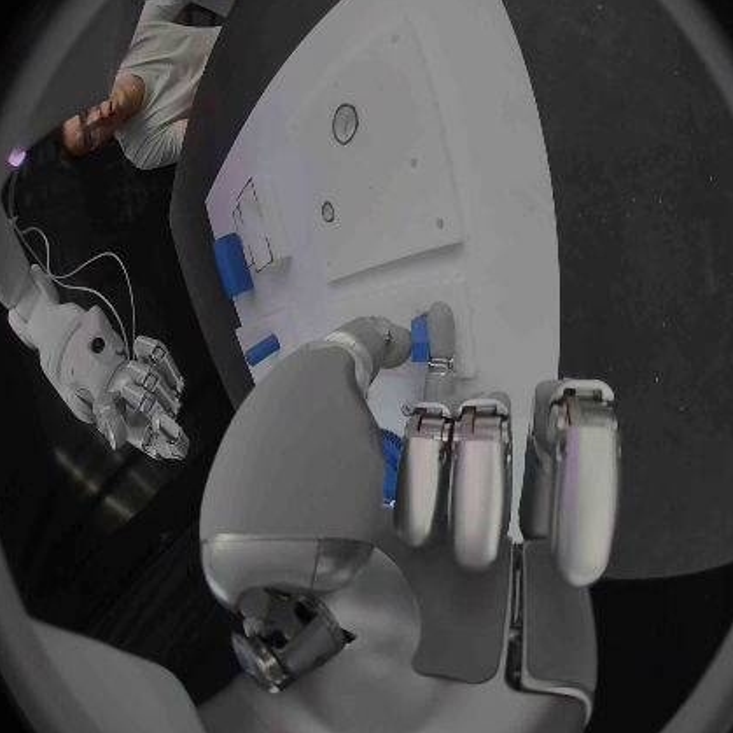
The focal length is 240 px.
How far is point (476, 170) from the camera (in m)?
0.098
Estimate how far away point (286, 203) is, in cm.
17.2
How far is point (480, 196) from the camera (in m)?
0.103
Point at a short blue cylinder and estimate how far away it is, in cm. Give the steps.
Location: (230, 258)
Edge pixels: (223, 237), (240, 292)
Span in the image = √((240 − 223)² + (292 − 237)²) = 58 px
Real span ≈ 5.5 cm
Distance from the camera = focal length × real span / span in the image = 240 × 5.5 / 58 = 22.8 cm
